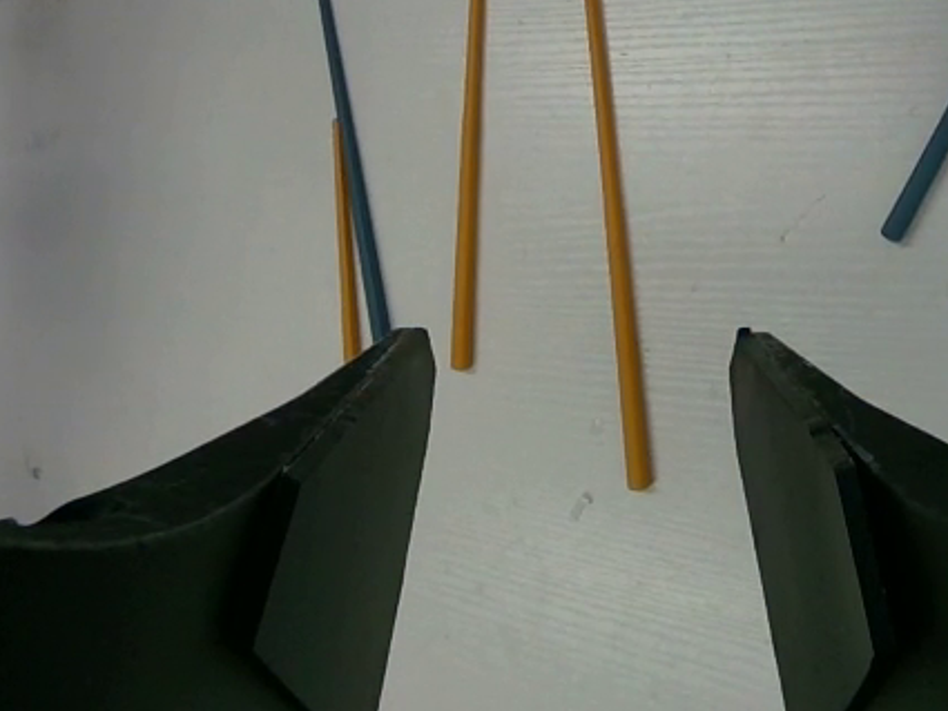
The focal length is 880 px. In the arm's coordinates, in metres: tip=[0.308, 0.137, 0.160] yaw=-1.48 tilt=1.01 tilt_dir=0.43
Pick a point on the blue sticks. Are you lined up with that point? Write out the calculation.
Blue sticks: at (351, 152)
Where the gripper would land if lowered vertically: (811, 318)
Gap right in the image ~ -0.198 m
Gap up in the image ~ 0.069 m
Image right, in the arm's axes = (cos(yaw), sin(yaw)) = (cos(-1.48), sin(-1.48)) = (0.091, -0.996)
Image up, in the arm's axes = (-sin(yaw), cos(yaw)) = (0.996, 0.091)
Move = gap right * image right + gap up * image up = -0.198 * (0.091, -0.996) + 0.069 * (0.996, 0.091) = (0.051, 0.203) m
Target = tip + move = (0.308, 0.137) + (0.051, 0.203) = (0.359, 0.340) m
Distance to move = sqrt(0.051**2 + 0.203**2) = 0.209 m
Lined up (within 0.02 m)? 0.209 >= 0.02, so no
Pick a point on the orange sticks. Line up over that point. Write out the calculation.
Orange sticks: at (612, 232)
Where the gripper would land if lowered vertically: (811, 318)
Gap right in the image ~ -0.071 m
Gap up in the image ~ 0.030 m
Image right, in the arm's axes = (cos(yaw), sin(yaw)) = (cos(-1.48), sin(-1.48)) = (0.091, -0.996)
Image up, in the arm's axes = (-sin(yaw), cos(yaw)) = (0.996, 0.091)
Move = gap right * image right + gap up * image up = -0.071 * (0.091, -0.996) + 0.030 * (0.996, 0.091) = (0.023, 0.073) m
Target = tip + move = (0.308, 0.137) + (0.023, 0.073) = (0.331, 0.210) m
Distance to move = sqrt(0.023**2 + 0.073**2) = 0.077 m
Lined up already (within 0.02 m)? 0.077 >= 0.02, so no
